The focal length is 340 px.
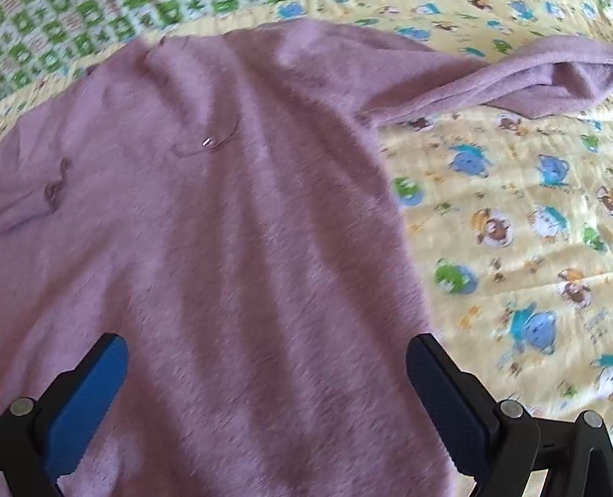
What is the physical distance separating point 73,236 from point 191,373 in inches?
6.35

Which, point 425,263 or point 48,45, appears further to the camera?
point 48,45

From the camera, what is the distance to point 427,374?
9.5 centimetres

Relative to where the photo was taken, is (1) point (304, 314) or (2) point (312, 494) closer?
(2) point (312, 494)

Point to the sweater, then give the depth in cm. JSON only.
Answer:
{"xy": [214, 262], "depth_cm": 20.9}

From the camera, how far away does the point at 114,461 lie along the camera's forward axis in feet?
0.49

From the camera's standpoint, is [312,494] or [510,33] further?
[510,33]

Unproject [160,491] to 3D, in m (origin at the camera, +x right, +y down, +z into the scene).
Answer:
(-0.074, 0.133, 0.137)

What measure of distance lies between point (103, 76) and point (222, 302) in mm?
339

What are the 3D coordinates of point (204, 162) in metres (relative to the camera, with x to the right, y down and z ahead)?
(-0.079, -0.067, 0.253)

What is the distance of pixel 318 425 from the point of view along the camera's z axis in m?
0.15

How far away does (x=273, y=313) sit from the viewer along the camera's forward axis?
18.3 cm

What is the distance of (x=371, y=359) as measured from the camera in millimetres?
160

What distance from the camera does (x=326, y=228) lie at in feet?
0.67

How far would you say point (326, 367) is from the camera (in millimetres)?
163

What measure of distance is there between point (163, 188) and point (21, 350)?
178 mm

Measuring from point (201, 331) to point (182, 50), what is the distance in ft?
1.06

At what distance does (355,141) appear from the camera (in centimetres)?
22.4
